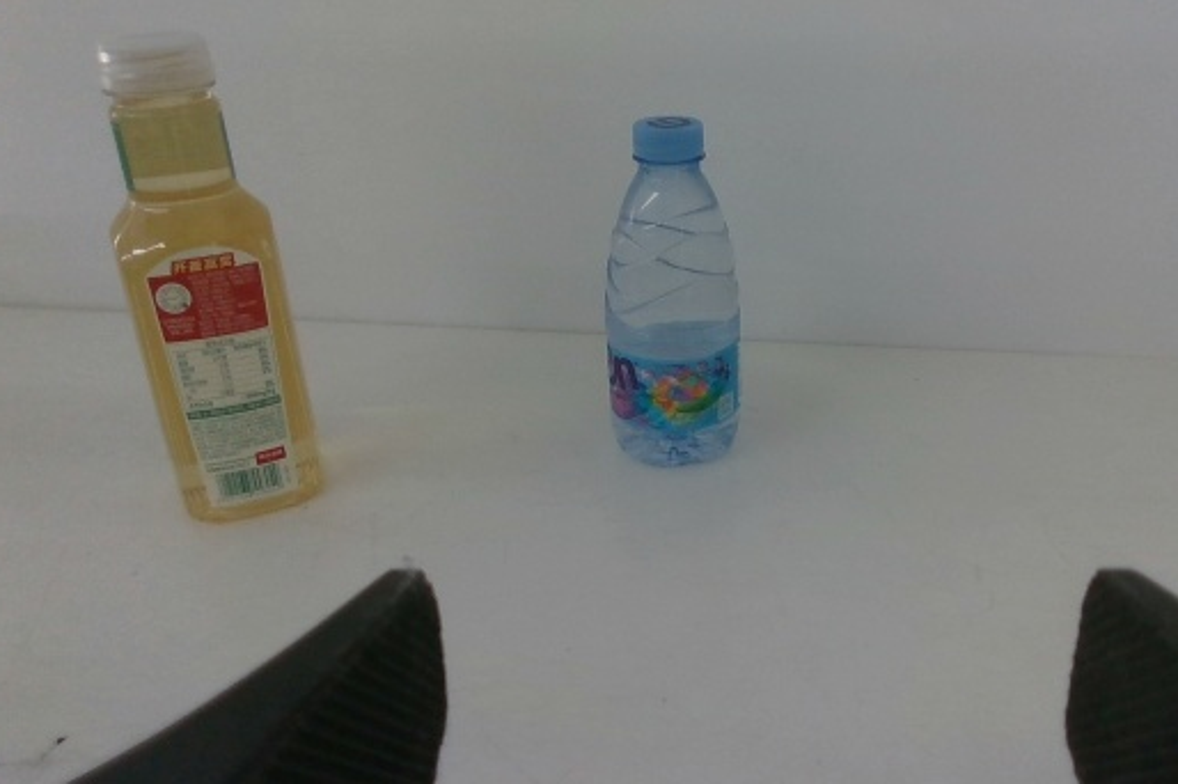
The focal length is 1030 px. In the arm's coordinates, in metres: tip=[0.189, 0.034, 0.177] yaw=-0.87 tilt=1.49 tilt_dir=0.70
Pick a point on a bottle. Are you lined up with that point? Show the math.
Bottle: pixel (191, 225)
Going straight down, the gripper lands: below the picture
Gap right in the picture ~ -0.207 m
Gap up in the picture ~ 0.300 m
Picture right, in the arm's axes = (cos(yaw), sin(yaw)) = (cos(-0.87), sin(-0.87)) = (0.645, -0.764)
Picture up, in the arm's axes = (-sin(yaw), cos(yaw)) = (0.764, 0.645)
Move = gap right * picture right + gap up * picture up = -0.207 * (0.645, -0.764) + 0.300 * (0.764, 0.645) = (0.096, 0.352) m
New position = tip + move = (0.189, 0.034) + (0.096, 0.352) = (0.285, 0.386) m
Distance to move = sqrt(0.096**2 + 0.352**2) = 0.365 m
Lined up (within 0.02 m)? 0.365 >= 0.02, so no
